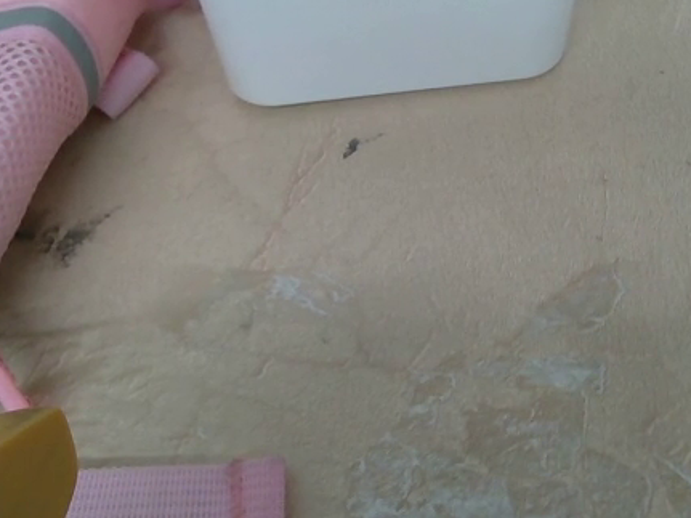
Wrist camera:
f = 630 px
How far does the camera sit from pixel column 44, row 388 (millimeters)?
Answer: about 176 millimeters
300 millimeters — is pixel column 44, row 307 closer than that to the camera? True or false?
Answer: true
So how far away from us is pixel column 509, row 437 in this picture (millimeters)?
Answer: about 152 millimeters
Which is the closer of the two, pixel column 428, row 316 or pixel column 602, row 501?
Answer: pixel column 602, row 501
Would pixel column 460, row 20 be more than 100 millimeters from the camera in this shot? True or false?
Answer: true
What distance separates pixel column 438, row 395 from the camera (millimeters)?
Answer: about 159 millimeters
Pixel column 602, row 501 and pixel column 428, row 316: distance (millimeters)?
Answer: about 60 millimeters
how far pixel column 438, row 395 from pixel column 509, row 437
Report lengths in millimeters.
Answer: about 19 millimeters
